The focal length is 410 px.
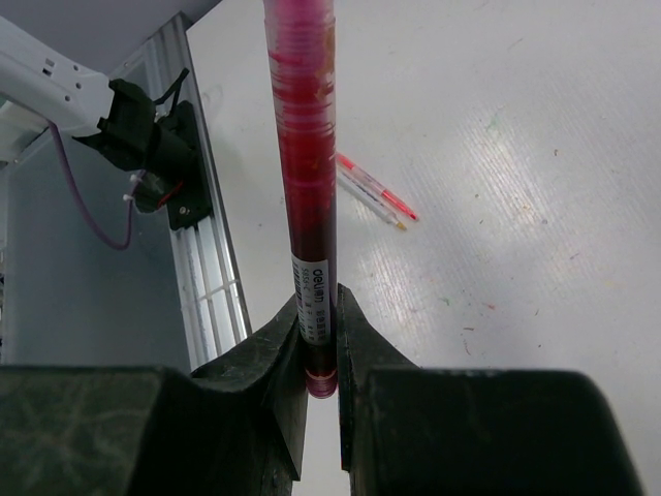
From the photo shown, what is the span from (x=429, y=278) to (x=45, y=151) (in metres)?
0.822

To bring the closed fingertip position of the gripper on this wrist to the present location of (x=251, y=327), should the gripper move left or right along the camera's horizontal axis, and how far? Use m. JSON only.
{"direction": "left", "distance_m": 0.095}

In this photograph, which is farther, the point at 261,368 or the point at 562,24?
the point at 562,24

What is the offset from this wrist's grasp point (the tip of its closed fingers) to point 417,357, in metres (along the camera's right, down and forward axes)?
(0.077, 0.083, 0.222)

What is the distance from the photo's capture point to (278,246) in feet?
1.564

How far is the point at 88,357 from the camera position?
1.945 ft

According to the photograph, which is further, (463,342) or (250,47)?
(250,47)

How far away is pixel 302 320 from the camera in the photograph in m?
0.104

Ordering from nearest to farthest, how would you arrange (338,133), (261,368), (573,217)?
(261,368) → (573,217) → (338,133)

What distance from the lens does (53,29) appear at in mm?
652

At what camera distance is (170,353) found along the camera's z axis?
516 millimetres

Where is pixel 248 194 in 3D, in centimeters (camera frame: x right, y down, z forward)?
(-11.5, -6.6, 51.9)

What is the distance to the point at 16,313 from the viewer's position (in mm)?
715

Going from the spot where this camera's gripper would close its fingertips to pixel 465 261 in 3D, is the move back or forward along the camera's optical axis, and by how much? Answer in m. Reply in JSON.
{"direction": "forward", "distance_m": 0.223}

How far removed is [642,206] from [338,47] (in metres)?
0.376

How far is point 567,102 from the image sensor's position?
14.31 inches

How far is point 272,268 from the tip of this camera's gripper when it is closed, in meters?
0.332

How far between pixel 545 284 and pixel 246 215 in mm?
345

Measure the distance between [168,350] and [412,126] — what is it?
40.4 cm

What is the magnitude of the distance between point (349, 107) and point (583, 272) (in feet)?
0.986

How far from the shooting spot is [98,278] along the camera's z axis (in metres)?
0.625

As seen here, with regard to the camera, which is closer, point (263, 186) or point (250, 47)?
point (263, 186)

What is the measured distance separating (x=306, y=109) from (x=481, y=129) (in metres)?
0.374

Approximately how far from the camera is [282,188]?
0.496 meters

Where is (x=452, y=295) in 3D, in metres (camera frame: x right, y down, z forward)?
(0.104, 0.044, 0.370)

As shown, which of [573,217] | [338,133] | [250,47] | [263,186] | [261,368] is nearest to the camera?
[261,368]

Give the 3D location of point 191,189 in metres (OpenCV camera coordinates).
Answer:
(-0.201, -0.077, 0.553)
